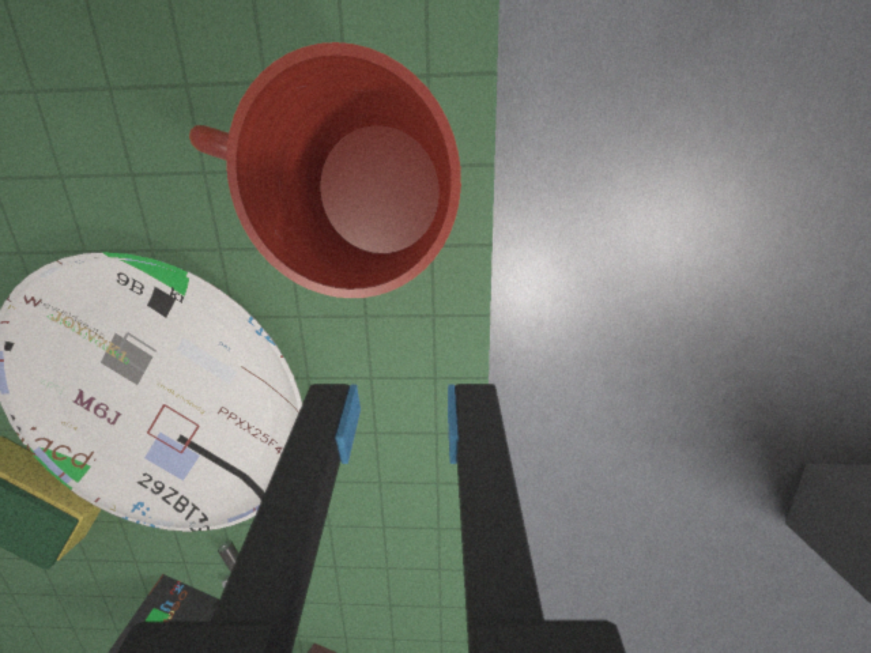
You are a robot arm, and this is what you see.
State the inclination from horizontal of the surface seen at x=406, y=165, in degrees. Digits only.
0
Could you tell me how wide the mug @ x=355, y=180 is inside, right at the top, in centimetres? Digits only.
8
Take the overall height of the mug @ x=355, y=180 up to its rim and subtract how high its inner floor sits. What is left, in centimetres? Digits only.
7
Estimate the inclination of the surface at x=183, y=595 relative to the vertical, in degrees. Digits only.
42
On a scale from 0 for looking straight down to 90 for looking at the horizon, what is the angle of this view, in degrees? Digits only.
18
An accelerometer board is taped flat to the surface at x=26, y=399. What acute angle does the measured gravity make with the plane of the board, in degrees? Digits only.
68
